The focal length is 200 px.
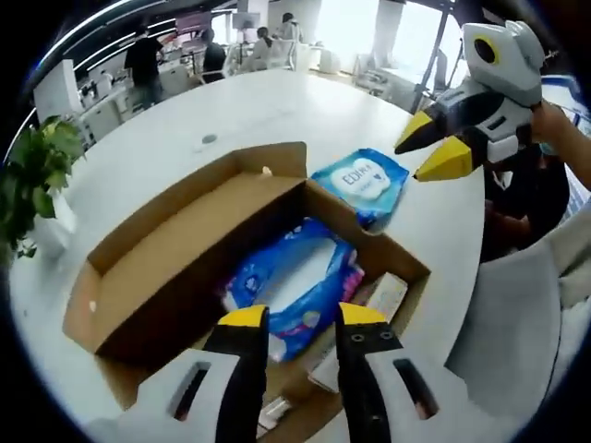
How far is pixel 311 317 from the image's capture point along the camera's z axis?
0.491 ft

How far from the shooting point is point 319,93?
607mm

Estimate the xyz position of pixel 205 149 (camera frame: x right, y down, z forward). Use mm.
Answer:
(-208, -152, 362)

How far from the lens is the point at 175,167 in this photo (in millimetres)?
324

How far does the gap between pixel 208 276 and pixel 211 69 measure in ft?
8.412

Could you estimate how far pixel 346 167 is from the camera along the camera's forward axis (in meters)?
0.292

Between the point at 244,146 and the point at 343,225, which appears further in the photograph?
the point at 244,146

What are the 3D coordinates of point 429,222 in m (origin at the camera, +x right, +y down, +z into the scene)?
(0.222, 0.005, 0.289)

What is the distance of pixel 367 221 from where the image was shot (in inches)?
9.05

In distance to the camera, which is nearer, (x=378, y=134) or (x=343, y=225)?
(x=343, y=225)

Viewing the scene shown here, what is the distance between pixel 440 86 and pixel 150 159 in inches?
46.32

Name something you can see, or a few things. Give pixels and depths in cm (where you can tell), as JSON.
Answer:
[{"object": "blue soft pack", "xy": [295, 285], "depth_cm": 16.4}, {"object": "potted green plant", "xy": [32, 180]}, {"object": "open brown cardboard shoe box", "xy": [166, 269], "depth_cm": 13.4}]

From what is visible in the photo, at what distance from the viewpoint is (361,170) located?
29.3cm

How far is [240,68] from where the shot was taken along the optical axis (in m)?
2.341

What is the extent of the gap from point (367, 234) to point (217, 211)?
15.5 cm

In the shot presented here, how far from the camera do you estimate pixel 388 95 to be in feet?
6.483

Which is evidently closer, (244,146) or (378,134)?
(244,146)

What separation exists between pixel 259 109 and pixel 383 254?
1.681ft
